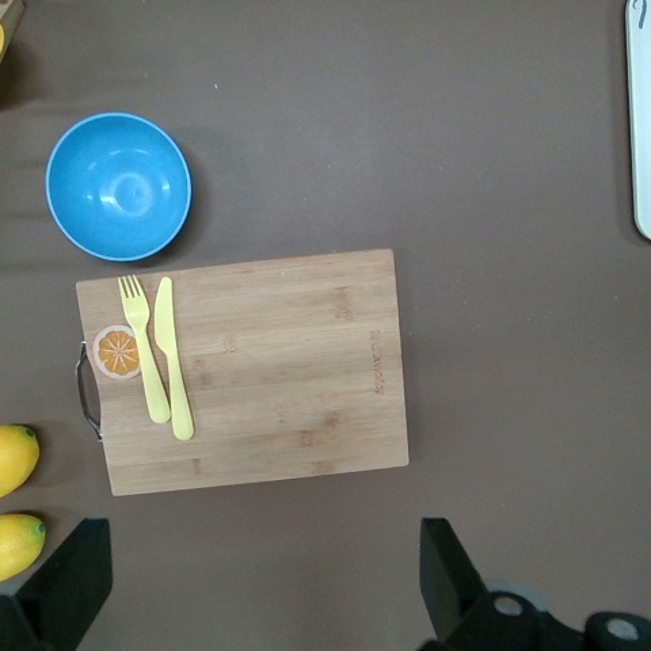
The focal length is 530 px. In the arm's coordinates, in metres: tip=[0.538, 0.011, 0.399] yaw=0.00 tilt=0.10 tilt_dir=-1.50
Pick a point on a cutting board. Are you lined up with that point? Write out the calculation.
Cutting board: pixel (290, 342)
Spot straight below the gripper: (287, 321)
Offset right in the picture ~ 0.003 m
Offset up in the picture ~ -0.023 m
Picture right, in the arm's axes = (cos(yaw), sin(yaw)) = (cos(0.00), sin(0.00)) = (1.000, 0.000)
Picture up, in the arm's axes = (-sin(yaw), cos(yaw)) = (0.000, 1.000)
Move = offset right * picture right + offset up * picture up = 0.003 * (1.000, 0.000) + (-0.023) * (0.000, 1.000) = (0.003, -0.023) m
Goal = tip + move = (0.538, 0.011) + (0.003, -0.023) = (0.541, -0.012) m
Distance to move = sqrt(0.003**2 + (-0.023)**2) = 0.023 m
Lined up (within 0.02 m)? 0.023 >= 0.02, so no
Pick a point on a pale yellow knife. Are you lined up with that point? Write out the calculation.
Pale yellow knife: pixel (164, 308)
Spot straight below the gripper: (287, 321)
Offset right in the picture ~ -0.126 m
Offset up in the picture ~ 0.017 m
Picture right, in the arm's axes = (cos(yaw), sin(yaw)) = (cos(0.00), sin(0.00)) = (1.000, 0.000)
Picture up, in the arm's axes = (-sin(yaw), cos(yaw)) = (0.000, 1.000)
Move = offset right * picture right + offset up * picture up = -0.126 * (1.000, 0.000) + 0.017 * (0.000, 1.000) = (-0.126, 0.017) m
Goal = tip + move = (0.538, 0.011) + (-0.126, 0.017) = (0.412, 0.028) m
Distance to move = sqrt((-0.126)**2 + 0.017**2) = 0.127 m
Lined up (within 0.02 m)? 0.127 >= 0.02, so no
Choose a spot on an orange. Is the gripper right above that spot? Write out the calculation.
Orange: pixel (115, 351)
Spot straight below the gripper: (287, 321)
Offset right in the picture ~ -0.179 m
Offset up in the picture ~ -0.026 m
Picture right, in the arm's axes = (cos(yaw), sin(yaw)) = (cos(0.00), sin(0.00)) = (1.000, 0.000)
Picture up, in the arm's axes = (-sin(yaw), cos(yaw)) = (0.000, 1.000)
Move = offset right * picture right + offset up * picture up = -0.179 * (1.000, 0.000) + (-0.026) * (0.000, 1.000) = (-0.179, -0.026) m
Goal = tip + move = (0.538, 0.011) + (-0.179, -0.026) = (0.359, -0.015) m
Distance to move = sqrt((-0.179)**2 + (-0.026)**2) = 0.181 m
Lined up (within 0.02 m)? 0.181 >= 0.02, so no
